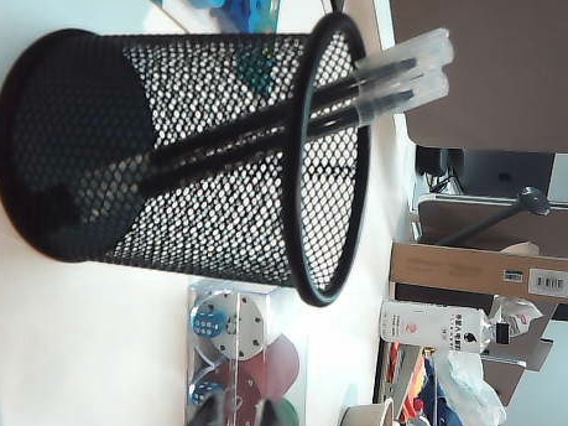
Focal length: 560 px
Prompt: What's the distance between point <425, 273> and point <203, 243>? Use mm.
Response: roughly 834 millimeters

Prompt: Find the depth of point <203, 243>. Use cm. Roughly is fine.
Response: roughly 16 centimeters

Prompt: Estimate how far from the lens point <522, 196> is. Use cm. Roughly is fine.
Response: roughly 90 centimeters

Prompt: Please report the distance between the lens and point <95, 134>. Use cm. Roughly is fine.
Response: roughly 16 centimeters

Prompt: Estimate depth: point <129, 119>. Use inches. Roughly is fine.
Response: roughly 6 inches

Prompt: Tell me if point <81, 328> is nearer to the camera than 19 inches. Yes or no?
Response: yes

